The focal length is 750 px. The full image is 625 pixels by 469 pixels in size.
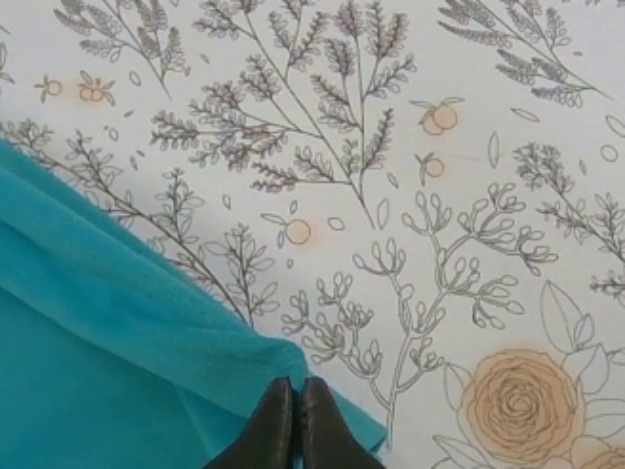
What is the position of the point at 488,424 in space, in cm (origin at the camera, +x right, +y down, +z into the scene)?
(5.8, 6.3, 24.4)

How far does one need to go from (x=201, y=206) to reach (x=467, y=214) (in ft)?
0.310

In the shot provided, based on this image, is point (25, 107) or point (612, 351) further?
point (25, 107)

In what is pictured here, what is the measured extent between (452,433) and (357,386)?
3.5cm

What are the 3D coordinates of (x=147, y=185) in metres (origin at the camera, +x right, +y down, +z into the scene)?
(-0.059, -0.017, 0.271)

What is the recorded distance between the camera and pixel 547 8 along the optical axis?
29.4cm

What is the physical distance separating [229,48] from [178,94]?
2.7 cm

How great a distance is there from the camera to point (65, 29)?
0.292 metres

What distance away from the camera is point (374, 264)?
0.858 ft

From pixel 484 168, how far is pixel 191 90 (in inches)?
4.39

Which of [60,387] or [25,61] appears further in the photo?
[25,61]

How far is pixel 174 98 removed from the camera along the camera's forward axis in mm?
282

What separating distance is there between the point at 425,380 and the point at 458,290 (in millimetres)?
33

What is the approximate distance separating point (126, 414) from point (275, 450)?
0.153m

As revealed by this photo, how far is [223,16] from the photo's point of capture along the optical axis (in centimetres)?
29.4

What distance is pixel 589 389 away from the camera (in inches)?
9.72

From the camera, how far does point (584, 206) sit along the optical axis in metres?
0.268

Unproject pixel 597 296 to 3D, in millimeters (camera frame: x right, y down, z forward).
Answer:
(98, 21, 257)

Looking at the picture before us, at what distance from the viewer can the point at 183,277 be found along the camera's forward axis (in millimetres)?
256

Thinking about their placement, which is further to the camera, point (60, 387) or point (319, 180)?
point (319, 180)

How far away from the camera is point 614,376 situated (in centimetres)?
24.8

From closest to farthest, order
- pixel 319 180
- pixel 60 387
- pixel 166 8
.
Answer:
pixel 60 387, pixel 319 180, pixel 166 8

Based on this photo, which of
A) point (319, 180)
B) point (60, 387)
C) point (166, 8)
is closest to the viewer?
point (60, 387)
